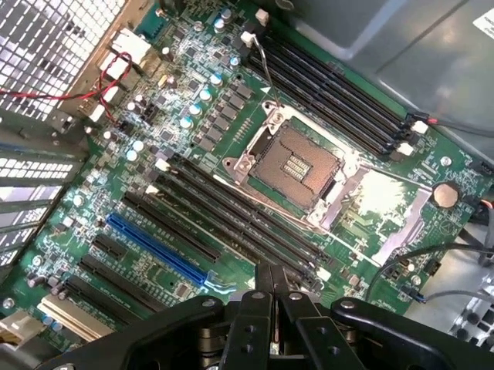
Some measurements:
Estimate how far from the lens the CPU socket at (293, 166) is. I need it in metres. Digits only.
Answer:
0.245
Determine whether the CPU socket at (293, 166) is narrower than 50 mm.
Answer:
no
